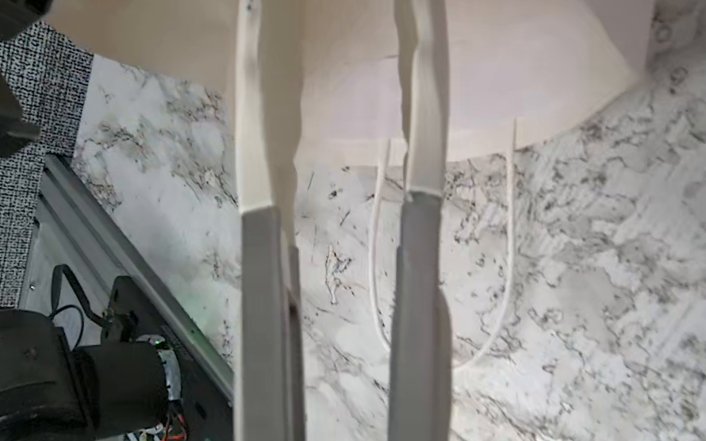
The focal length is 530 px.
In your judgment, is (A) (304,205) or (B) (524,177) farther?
(A) (304,205)

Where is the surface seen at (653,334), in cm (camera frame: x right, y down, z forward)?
(11.2, 4.0, 19.5)

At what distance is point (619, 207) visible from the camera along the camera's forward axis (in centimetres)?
20.8

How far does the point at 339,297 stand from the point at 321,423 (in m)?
0.071

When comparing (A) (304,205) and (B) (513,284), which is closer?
(B) (513,284)

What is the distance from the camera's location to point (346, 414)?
0.943ft

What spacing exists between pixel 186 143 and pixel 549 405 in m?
0.310

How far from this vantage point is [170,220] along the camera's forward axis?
0.418 meters

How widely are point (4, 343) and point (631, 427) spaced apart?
32.7 cm

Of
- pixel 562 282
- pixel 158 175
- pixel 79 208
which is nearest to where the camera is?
pixel 562 282

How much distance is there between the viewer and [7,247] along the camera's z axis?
1.974 feet

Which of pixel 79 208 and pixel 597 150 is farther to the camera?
pixel 79 208

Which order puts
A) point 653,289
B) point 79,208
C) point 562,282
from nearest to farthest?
point 653,289, point 562,282, point 79,208

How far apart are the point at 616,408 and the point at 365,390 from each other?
126mm

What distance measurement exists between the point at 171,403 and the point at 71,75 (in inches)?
14.56

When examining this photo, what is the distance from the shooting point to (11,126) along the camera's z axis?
0.504ft

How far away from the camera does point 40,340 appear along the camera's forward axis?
320 millimetres

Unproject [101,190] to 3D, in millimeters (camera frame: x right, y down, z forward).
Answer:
(-233, -23, 501)

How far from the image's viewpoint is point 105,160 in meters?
0.495

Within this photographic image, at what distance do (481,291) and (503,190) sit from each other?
4.3 centimetres

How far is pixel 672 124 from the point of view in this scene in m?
0.200

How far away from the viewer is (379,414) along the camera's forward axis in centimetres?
27.3

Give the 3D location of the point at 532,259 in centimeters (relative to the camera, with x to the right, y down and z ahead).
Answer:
(7.7, 1.7, 22.8)
